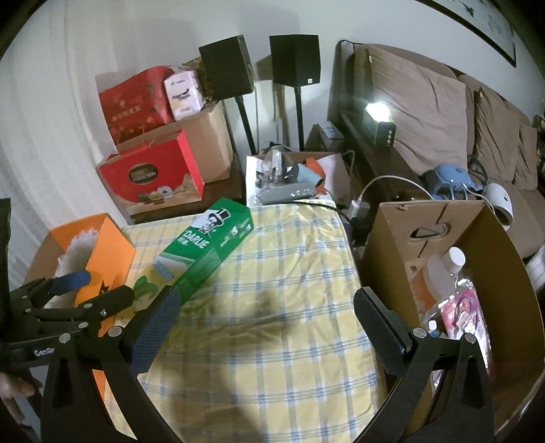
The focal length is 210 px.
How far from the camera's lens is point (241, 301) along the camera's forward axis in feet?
0.804

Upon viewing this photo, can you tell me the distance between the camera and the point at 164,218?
2.206ft

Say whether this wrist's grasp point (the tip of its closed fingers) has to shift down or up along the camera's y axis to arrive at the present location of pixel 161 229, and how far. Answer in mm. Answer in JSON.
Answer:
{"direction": "up", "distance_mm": 29}

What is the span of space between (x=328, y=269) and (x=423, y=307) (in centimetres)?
15.7

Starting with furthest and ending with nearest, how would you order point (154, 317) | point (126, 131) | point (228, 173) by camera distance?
point (228, 173)
point (126, 131)
point (154, 317)

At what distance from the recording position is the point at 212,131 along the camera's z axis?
24.28 inches

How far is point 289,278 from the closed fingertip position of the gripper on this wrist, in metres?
0.136

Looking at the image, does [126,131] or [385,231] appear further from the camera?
[126,131]

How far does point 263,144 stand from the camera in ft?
3.436

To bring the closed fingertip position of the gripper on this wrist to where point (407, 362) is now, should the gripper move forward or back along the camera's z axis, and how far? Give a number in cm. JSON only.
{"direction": "back", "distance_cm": 7.8}

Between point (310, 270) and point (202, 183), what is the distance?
58.3 centimetres

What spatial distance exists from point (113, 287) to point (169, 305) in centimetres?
24.3

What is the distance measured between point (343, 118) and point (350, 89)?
0.626ft

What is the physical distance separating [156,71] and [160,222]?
0.496 meters

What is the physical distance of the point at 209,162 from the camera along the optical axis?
2.279ft

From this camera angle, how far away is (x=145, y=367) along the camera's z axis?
0.059m

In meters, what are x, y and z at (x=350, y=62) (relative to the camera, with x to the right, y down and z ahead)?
(0.376, -0.733, 0.674)

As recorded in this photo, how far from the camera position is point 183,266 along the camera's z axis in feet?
0.781

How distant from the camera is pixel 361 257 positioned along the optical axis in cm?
33.9

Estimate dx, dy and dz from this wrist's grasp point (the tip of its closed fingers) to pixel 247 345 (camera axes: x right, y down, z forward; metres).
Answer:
(-0.022, 0.097, 0.076)

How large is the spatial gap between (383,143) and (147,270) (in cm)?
60.4

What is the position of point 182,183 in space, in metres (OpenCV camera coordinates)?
(-0.275, -0.137, 0.635)

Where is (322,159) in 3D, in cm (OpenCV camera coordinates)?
(20.2, -23.7, 71.3)

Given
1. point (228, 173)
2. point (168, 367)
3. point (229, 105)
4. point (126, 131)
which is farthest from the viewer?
point (229, 105)

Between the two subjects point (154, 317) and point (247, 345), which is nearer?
point (154, 317)

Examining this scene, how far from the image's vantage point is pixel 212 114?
0.592 meters

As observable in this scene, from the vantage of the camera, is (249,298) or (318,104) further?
(318,104)
